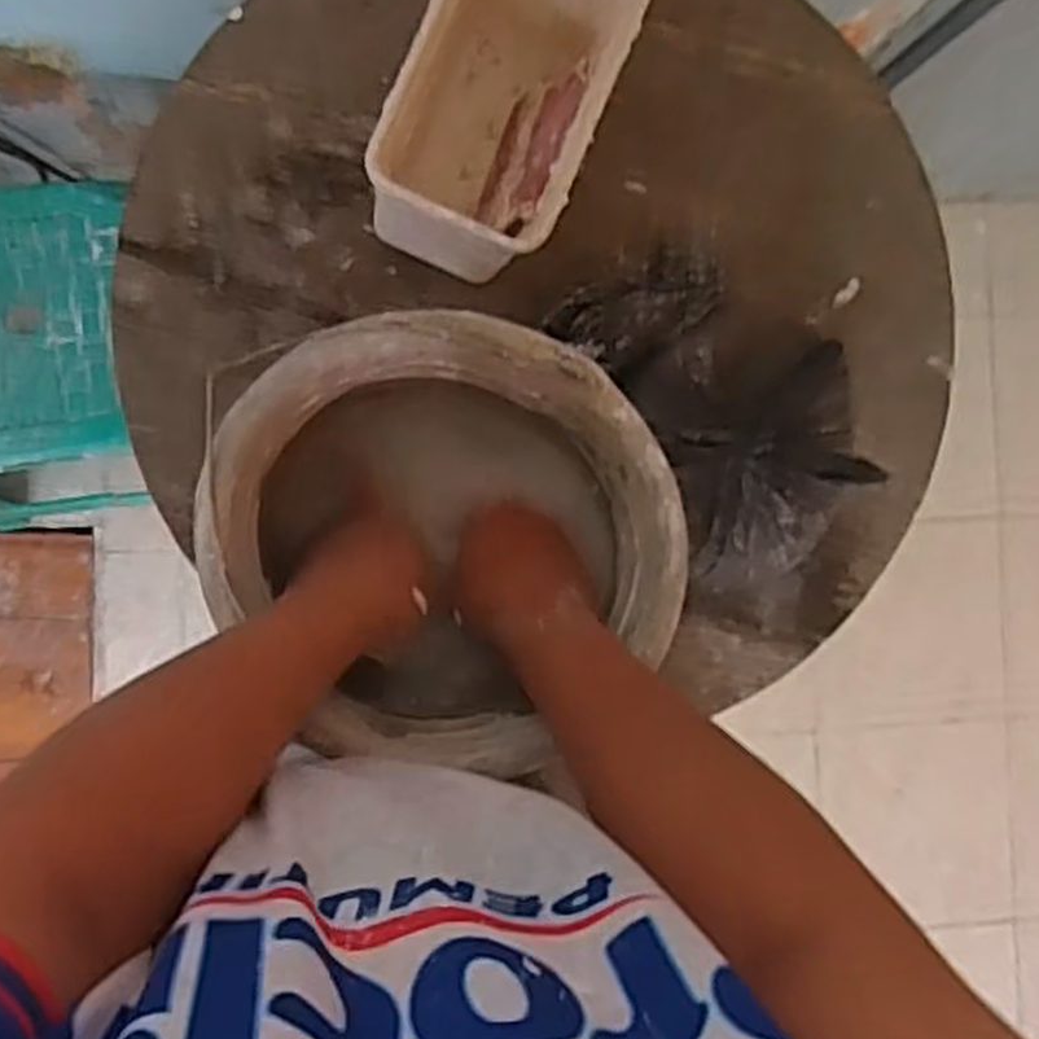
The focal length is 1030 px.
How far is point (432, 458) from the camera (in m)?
0.538
